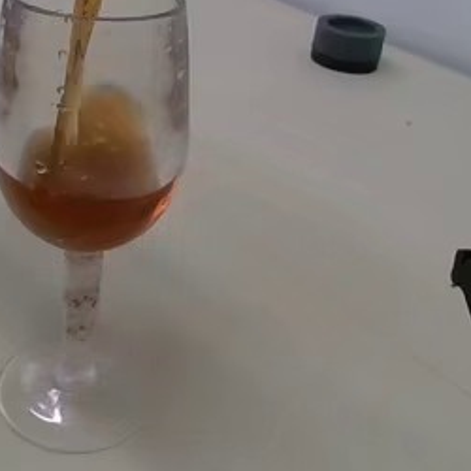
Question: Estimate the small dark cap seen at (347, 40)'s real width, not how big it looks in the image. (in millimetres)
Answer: about 61mm

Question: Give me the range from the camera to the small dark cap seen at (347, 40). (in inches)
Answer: about 25.9in

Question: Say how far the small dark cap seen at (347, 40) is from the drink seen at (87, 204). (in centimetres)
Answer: about 49.0cm

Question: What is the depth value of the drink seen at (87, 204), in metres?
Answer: about 0.239m

